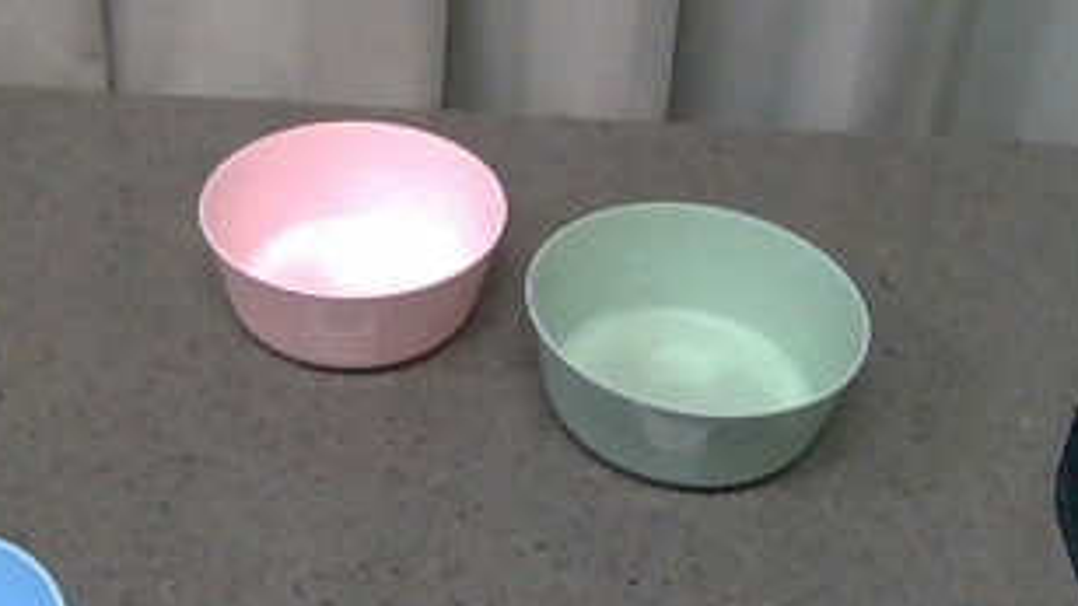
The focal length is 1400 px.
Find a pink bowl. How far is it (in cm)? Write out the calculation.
Pixel: (348, 229)
Edges: (211, 245), (495, 245)
Size in pixels = 495 - 211 = 284 px
Physical size ≈ 11.2 cm
Distance from the camera = focal length × physical size / size in pixels = 1400 × 11.2 / 284 = 55.2 cm
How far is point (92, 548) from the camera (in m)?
0.453
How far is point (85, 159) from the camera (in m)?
0.658
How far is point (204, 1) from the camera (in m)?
0.695
